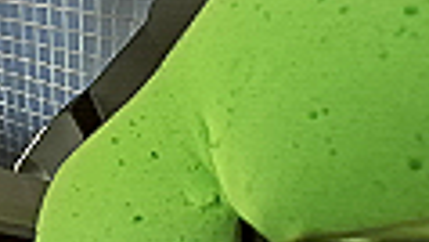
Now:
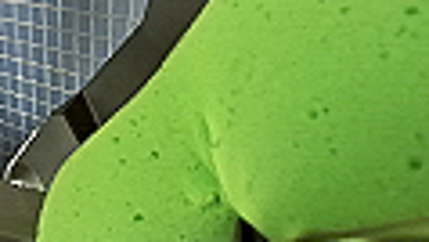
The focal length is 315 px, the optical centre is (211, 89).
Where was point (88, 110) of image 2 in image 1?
[95, 109]
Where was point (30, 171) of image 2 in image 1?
[38, 167]
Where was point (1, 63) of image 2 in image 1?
[8, 63]
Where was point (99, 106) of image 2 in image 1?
[105, 105]
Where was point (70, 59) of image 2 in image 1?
[77, 59]
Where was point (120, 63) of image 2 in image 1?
[124, 63]
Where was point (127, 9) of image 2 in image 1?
[131, 9]
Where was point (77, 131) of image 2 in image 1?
[83, 130]
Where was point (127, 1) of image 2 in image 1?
[131, 1]
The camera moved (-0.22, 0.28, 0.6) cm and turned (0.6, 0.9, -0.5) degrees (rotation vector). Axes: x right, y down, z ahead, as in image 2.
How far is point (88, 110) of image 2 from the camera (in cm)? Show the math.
Match in image 1: (95, 109)
Lens distortion: small
Corrected for the turn = (95, 109) rotated by (-0.6, -0.9, 0.5) degrees = (89, 111)
Parallax in x = 89 - 88 = 1 px, too small to triangulate
Depth ≈ 47.7 cm
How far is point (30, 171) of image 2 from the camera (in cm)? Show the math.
Match in image 1: (38, 167)
Lens distortion: small
Corrected for the turn = (38, 167) rotated by (-0.6, -0.9, 0.5) degrees = (30, 170)
Parallax in y = 170 - 171 = -1 px, too small to triangulate
Depth ≈ 48.1 cm
